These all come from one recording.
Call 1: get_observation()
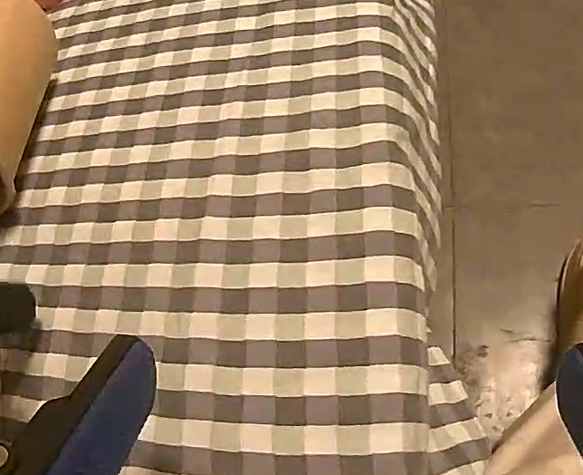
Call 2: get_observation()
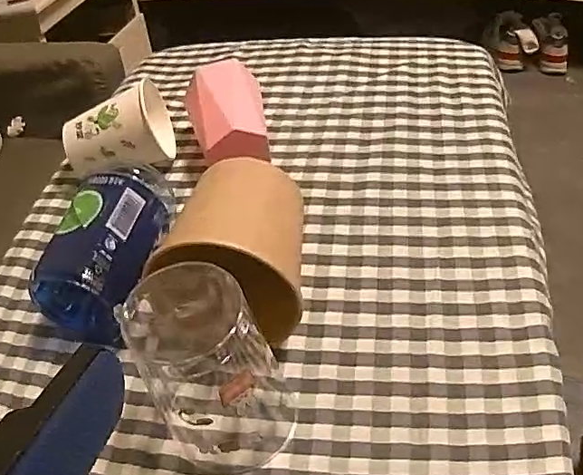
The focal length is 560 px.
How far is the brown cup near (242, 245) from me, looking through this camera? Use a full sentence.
The brown cup near (242, 245) has a depth from the camera of 0.270 m.
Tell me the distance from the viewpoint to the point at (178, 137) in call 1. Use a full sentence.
The depth of the point at (178, 137) in call 1 is 0.229 m.
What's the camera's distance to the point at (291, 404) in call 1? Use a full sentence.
Relative to the camera, the point at (291, 404) in call 1 sits at a depth of 0.167 m.
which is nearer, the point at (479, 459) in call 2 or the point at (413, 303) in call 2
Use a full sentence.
For the point at (479, 459) in call 2 versus the point at (413, 303) in call 2, closer to the camera is the point at (479, 459) in call 2.
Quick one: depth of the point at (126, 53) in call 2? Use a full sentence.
Looking through the camera, the point at (126, 53) in call 2 is about 1.400 m away.
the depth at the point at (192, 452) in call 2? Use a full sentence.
In camera coordinates, the point at (192, 452) in call 2 has a depth of 0.260 m.
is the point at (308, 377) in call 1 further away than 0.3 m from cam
No.
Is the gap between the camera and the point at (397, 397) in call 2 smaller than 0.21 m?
No.
